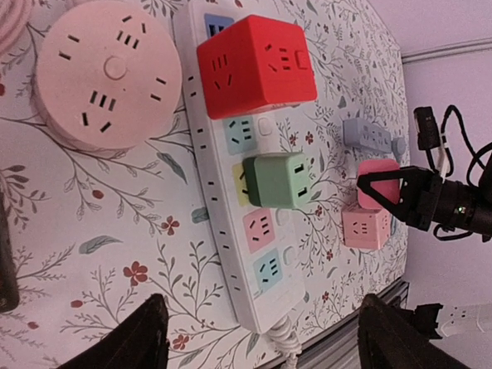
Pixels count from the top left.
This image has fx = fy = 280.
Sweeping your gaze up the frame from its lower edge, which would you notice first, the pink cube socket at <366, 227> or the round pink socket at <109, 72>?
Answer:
the pink cube socket
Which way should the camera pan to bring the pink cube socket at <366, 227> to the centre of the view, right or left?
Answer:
right
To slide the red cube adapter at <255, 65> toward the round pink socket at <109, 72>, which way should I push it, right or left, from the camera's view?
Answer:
left
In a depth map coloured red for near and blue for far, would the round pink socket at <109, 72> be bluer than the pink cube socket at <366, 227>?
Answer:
no
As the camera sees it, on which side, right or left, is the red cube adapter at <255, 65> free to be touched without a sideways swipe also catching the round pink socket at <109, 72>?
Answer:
right
